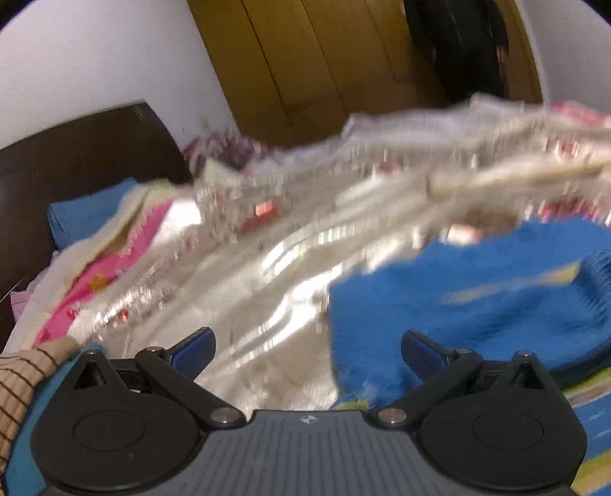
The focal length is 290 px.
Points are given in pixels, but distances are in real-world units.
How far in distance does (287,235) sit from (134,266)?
361mm

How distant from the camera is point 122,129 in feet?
3.006

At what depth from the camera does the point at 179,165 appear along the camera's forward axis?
3.940 ft

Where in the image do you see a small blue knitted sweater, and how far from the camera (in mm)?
(477, 301), 177 mm

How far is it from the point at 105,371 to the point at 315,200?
1.576ft

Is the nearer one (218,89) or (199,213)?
(199,213)

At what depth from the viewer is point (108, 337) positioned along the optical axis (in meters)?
0.331

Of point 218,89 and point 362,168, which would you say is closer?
point 362,168

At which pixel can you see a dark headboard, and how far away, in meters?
[76,153], 0.703 meters

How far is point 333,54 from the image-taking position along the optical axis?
1.621 metres

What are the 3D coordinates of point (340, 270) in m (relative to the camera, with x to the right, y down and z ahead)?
(0.035, 0.005, 0.299)

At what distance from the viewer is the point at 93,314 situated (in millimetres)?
378

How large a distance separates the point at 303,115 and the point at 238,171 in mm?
1252

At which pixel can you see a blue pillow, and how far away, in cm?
(84, 214), 65.1 cm

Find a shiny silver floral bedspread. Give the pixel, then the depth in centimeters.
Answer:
(267, 275), 32.6 centimeters

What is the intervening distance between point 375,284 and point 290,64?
2091 mm

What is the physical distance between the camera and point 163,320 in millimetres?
314

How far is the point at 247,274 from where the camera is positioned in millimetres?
339

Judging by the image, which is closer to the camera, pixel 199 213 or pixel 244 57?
pixel 199 213

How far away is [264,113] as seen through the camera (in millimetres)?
1958

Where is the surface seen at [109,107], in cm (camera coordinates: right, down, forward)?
(-87.4, -69.4, 88.2)
